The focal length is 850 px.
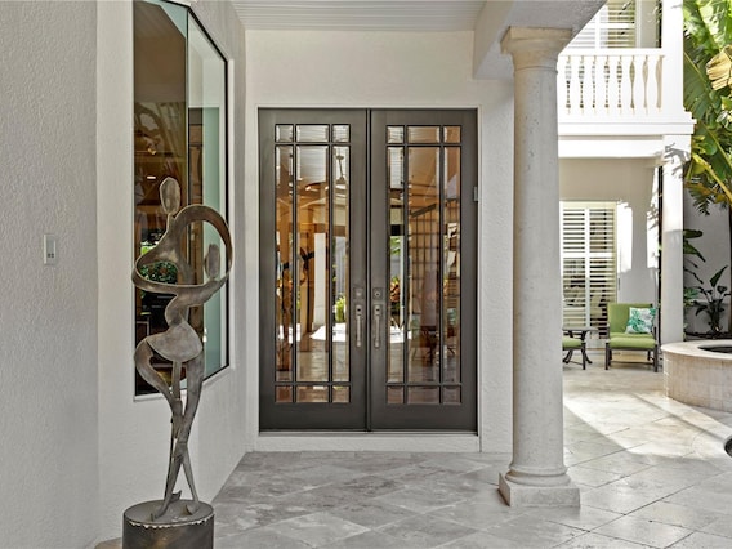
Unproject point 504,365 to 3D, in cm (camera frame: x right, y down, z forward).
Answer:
(106, 70, 650)

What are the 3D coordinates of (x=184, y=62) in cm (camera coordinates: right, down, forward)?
(-99, -117, 470)

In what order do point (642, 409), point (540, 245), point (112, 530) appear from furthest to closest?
1. point (642, 409)
2. point (540, 245)
3. point (112, 530)

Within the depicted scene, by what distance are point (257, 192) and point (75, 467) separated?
10.4 feet

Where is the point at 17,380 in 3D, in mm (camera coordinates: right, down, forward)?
(-1320, 403, 3251)

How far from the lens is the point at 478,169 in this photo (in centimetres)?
652

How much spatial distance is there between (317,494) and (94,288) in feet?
6.57

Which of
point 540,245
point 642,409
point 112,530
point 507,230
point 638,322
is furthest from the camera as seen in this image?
point 638,322

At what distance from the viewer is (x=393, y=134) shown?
21.8 feet

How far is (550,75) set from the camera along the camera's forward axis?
5.13m

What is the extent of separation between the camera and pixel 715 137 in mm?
11456

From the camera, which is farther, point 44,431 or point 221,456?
point 221,456

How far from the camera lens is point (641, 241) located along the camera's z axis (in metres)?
13.0

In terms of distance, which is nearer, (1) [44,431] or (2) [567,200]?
(1) [44,431]

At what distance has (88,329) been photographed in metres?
3.99

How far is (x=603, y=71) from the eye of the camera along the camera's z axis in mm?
11496

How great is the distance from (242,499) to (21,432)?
205 centimetres

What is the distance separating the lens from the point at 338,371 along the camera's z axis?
664 cm

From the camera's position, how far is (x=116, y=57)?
4.21 metres

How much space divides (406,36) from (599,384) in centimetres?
550

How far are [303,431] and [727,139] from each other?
8162mm

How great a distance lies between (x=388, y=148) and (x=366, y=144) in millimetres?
173
